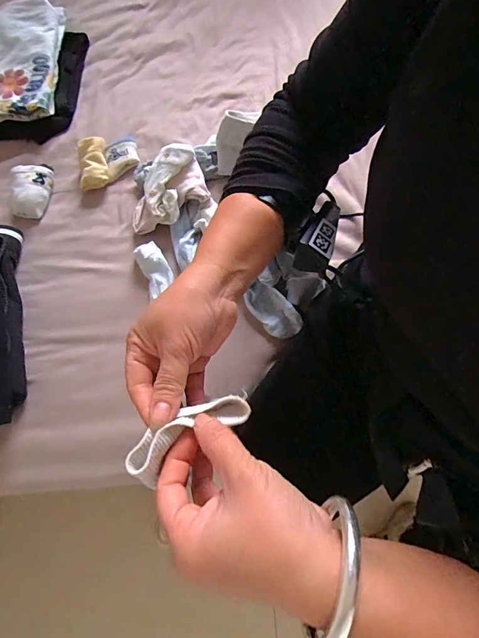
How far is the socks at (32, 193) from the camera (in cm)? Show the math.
Edge pixels: (32, 164), (32, 220)
True size ≈ 8.8 cm
Size in pixels = 220 - 164 = 56 px
Focal length ≈ 360 px
Distance from the camera = focal length · true size / size in pixels = 360 · 8.8 / 56 = 56.6 cm
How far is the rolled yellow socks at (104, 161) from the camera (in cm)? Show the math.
Edge pixels: (78, 161), (140, 161)
True size ≈ 9.9 cm
Size in pixels = 140 - 78 = 62 px
Distance from the camera = focal length · true size / size in pixels = 360 · 9.9 / 62 = 57.5 cm
